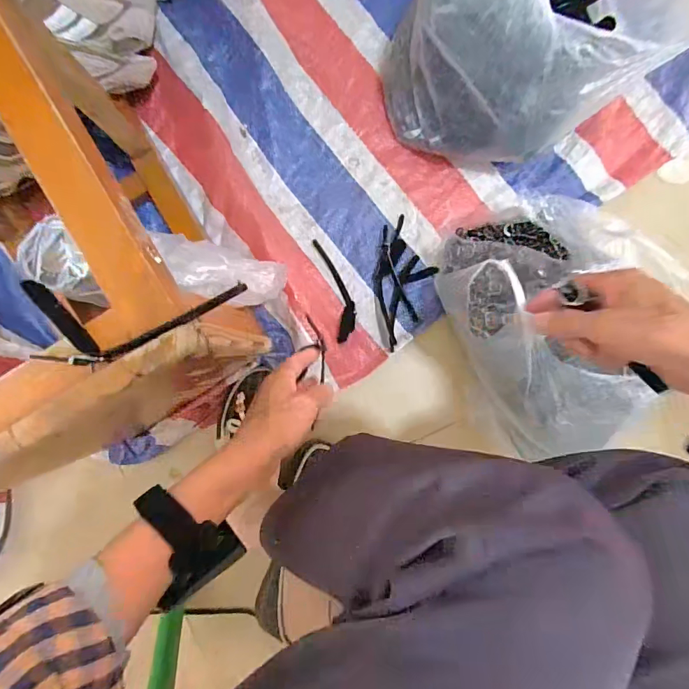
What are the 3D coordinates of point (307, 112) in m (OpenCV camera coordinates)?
(-0.049, -0.310, 0.582)

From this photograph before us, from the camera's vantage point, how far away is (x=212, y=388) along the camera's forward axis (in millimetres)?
559

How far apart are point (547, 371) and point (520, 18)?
1.140 ft

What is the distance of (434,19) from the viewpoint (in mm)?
452

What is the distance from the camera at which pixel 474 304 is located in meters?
0.548

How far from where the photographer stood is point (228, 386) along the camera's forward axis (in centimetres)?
56.5

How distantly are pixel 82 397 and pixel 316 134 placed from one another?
46.5 centimetres

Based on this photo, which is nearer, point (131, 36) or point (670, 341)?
point (670, 341)

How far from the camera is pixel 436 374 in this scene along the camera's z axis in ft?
1.895

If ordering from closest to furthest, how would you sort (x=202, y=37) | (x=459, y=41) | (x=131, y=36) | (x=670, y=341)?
(x=670, y=341) → (x=459, y=41) → (x=131, y=36) → (x=202, y=37)

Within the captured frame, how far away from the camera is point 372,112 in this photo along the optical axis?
0.600m

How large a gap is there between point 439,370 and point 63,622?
0.457 metres

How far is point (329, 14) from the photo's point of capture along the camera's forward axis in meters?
0.594

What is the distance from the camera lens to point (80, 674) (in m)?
0.219

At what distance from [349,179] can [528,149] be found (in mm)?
223

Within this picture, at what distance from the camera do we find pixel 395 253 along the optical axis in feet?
1.936

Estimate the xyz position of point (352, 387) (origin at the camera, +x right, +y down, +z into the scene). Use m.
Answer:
(0.011, 0.058, 0.583)

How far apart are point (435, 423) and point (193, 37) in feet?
1.969

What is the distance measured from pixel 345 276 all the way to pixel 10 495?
0.530 metres

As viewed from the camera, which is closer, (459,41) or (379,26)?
(459,41)

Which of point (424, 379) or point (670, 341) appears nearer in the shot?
point (670, 341)

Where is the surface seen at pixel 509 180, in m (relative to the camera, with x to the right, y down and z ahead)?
(0.226, -0.225, 0.598)

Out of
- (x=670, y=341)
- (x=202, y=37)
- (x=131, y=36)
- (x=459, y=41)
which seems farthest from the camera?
(x=202, y=37)
